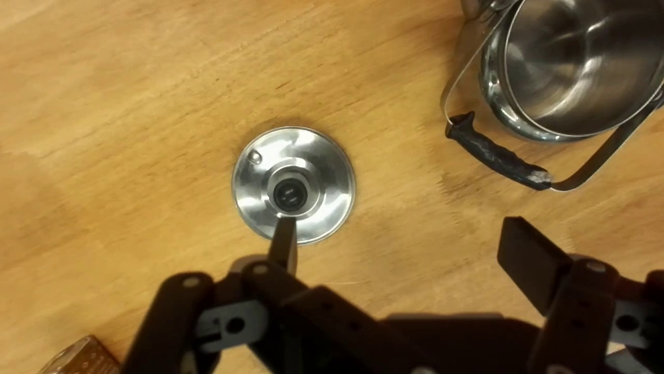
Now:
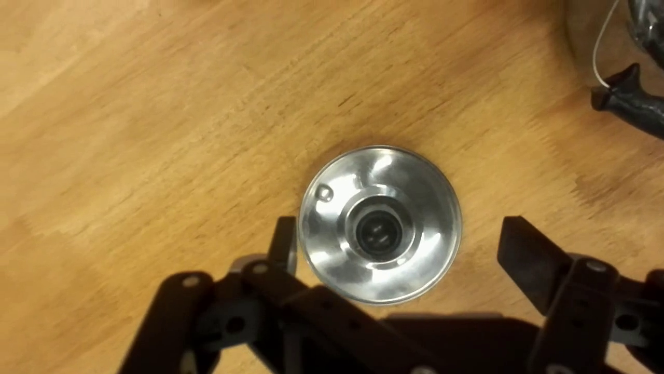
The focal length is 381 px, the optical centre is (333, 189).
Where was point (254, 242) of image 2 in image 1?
[196, 185]
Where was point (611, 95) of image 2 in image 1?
[453, 130]
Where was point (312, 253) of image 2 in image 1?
[239, 199]
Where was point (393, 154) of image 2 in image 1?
[312, 135]
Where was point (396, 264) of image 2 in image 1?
[301, 217]
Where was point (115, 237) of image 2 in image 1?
[78, 165]
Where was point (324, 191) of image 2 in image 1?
[255, 155]
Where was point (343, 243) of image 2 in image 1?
[264, 196]
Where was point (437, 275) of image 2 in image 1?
[332, 228]
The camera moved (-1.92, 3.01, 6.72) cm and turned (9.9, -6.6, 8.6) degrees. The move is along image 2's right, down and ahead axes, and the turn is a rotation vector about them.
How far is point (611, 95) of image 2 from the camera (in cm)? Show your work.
Match in image 1: (453, 130)
Lens distortion: small
Corrected for the turn = (453, 130) rotated by (-9.9, 6.6, -8.6) degrees = (495, 174)
Shift in x = 495 - 611 = -116 px
Pixels from centre = 495 - 333 = 162 px
Depth = (focal length * move right - pixels from centre * move ahead) / shift = (381 * (-1.92) - 162 * 6.72) / (-116) = (-731.52 - 1088.64) / (-116) = -1820.16 / (-116) = 15.7 cm
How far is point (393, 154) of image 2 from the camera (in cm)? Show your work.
Match in image 1: (312, 135)
Lens distortion: small
Corrected for the turn = (312, 135) rotated by (-9.9, 6.6, -8.6) degrees = (353, 201)
Shift in y = 201 - 154 = 47 px
Pixels from centre = 201 - 189 = 12 px
Depth = (focal length * move down - pixels from centre * move ahead) / shift = (381 * 3.01 - 12 * 6.72) / 47 = (1146.81 - 80.64) / 47 = 1066.17 / 47 = 22.7 cm
